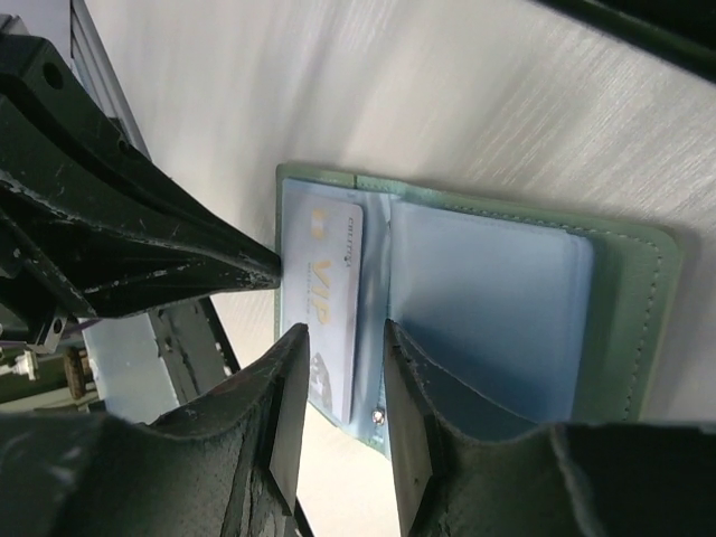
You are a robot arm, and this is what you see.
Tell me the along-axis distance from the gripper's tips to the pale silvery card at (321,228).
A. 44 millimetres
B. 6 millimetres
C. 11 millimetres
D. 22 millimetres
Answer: A
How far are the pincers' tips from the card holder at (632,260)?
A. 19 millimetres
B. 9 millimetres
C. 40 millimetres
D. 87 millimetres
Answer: D
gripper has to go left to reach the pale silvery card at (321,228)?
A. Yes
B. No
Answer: A
